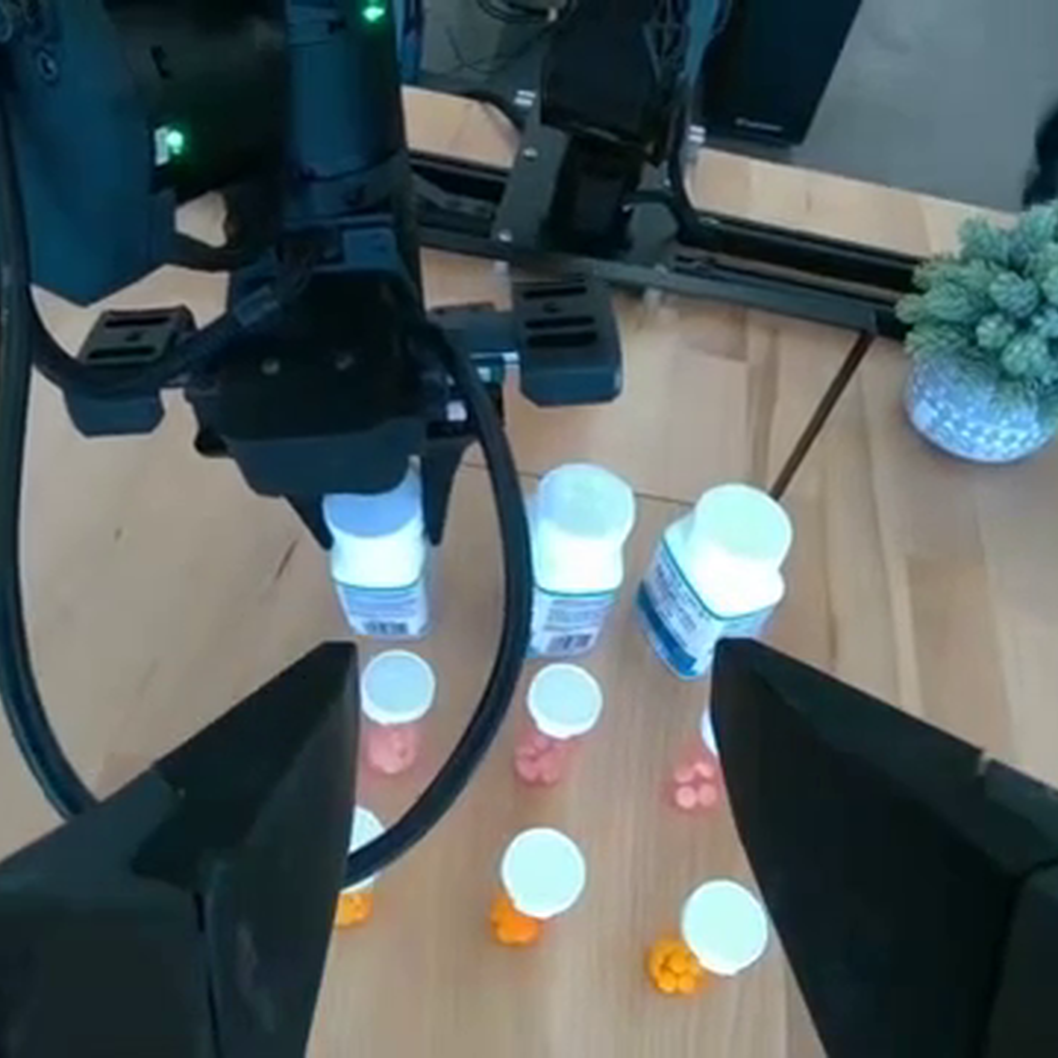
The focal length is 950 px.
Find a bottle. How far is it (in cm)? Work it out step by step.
Position in the image: (712, 589)
Edges: (668, 530), (762, 623)
Size in the image = √((762 − 668)² + (623 − 530)²) = 132 px
Physical size ≈ 5.4 cm
Distance from the camera = focal length × physical size / size in the image = 950 × 5.4 / 132 = 38.9 cm
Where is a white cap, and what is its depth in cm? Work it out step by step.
Position in the image: (542, 865)
Edges: (542, 830), (542, 918)
Size in the image = 918 − 830 = 88 px
Physical size ≈ 2.7 cm
Distance from the camera = focal length × physical size / size in the image = 950 × 2.7 / 88 = 29.1 cm
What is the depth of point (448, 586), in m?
0.445
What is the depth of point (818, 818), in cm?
8.4
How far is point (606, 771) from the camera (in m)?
0.396
